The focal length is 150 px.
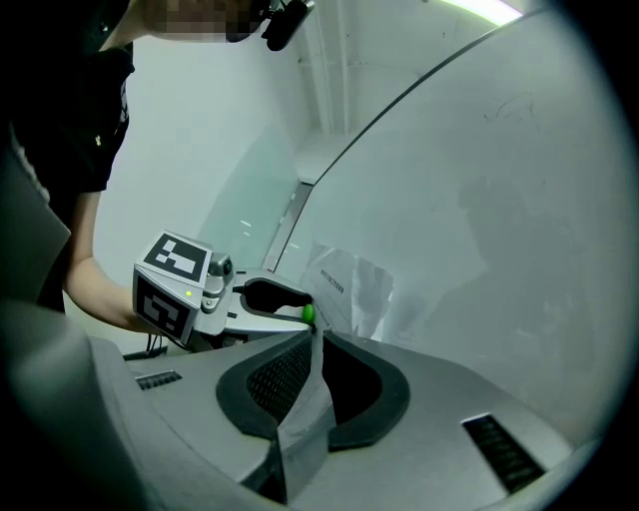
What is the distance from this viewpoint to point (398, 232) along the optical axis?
116 mm

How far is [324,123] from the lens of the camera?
1.894m

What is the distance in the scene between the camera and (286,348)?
74 mm

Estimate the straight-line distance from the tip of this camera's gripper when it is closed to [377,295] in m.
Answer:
0.055

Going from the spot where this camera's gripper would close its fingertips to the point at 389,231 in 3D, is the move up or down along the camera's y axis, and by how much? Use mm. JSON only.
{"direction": "up", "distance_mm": 73}

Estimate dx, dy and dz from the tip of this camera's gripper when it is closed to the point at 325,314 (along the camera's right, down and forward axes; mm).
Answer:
(14, 15, 54)

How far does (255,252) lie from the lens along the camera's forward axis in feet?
5.122

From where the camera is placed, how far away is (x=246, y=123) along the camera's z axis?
3.420 feet

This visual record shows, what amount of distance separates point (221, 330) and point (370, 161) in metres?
0.310

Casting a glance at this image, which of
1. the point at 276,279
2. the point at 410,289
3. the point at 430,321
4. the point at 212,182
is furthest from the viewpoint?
the point at 212,182

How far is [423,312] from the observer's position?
0.072 m

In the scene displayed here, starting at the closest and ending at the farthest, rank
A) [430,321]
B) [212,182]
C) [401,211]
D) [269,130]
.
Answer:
[430,321] < [401,211] < [212,182] < [269,130]

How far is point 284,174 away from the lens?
62.84 inches

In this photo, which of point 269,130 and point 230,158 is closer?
point 230,158

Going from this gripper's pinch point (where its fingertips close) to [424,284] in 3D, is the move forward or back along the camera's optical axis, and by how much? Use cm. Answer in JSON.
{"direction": "back", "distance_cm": 2.7}

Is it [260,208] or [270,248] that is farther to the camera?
[270,248]

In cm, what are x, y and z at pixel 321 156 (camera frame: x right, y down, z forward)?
(3.2, -139.6, 193.6)

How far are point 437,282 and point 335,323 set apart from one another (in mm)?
98

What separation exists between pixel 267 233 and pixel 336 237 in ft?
5.163

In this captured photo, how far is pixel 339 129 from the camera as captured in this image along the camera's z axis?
202.3 centimetres

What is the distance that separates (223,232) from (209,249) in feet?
4.017

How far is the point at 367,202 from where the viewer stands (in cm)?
18.3

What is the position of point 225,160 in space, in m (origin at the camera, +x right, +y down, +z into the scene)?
(-0.793, -0.786, 1.023)

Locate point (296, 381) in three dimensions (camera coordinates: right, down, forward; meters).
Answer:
(-0.015, 0.081, 0.078)

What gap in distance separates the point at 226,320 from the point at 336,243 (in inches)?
6.57

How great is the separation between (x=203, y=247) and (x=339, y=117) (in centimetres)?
273.3

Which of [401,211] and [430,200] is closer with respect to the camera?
[430,200]
